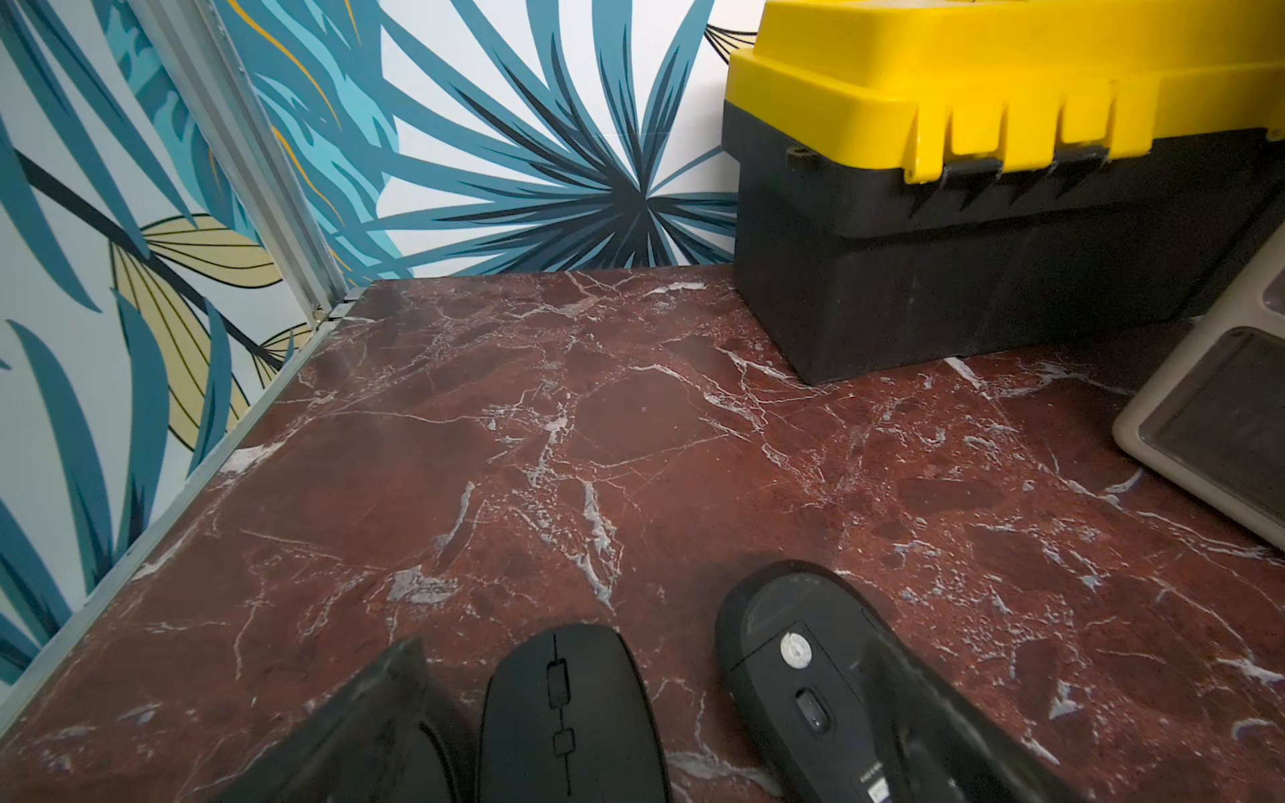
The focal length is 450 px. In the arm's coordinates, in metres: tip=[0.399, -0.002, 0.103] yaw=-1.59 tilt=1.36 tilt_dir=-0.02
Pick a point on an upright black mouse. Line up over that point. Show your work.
Upright black mouse: pixel (569, 710)
Where the gripper would land: (643, 756)
Error right in the image ≈ -0.024 m
Error up in the image ≈ 0.013 m
Image right, in the arm's axes = (cos(yaw), sin(yaw)) = (cos(-1.59), sin(-1.59)) = (-0.019, -1.000)
Image up, in the arm's axes = (-sin(yaw), cos(yaw)) = (1.000, -0.019)
Move = error right * image right + error up * image up = -0.024 * (-0.019, -1.000) + 0.013 * (1.000, -0.019) = (0.013, 0.024) m
Target = tip + move = (0.399, -0.002) + (0.013, 0.024) = (0.412, 0.022) m
Length of the move = sqrt(0.013^2 + 0.024^2) = 0.027 m
Lined up to begin with (within 0.02 m)? 0.027 >= 0.02, so no
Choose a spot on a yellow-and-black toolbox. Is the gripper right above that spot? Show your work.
Yellow-and-black toolbox: pixel (974, 139)
Where the gripper would land: (643, 756)
Error right in the image ≈ 0.138 m
Error up in the image ≈ 0.164 m
Image right, in the arm's axes = (cos(yaw), sin(yaw)) = (cos(-1.59), sin(-1.59)) = (-0.019, -1.000)
Image up, in the arm's axes = (-sin(yaw), cos(yaw)) = (1.000, -0.019)
Move = error right * image right + error up * image up = 0.138 * (-0.019, -1.000) + 0.164 * (1.000, -0.019) = (0.161, -0.141) m
Target = tip + move = (0.399, -0.002) + (0.161, -0.141) = (0.560, -0.143) m
Length of the move = sqrt(0.161^2 + (-0.141)^2) = 0.214 m
Lined up (within 0.02 m)? 0.214 >= 0.02, so no
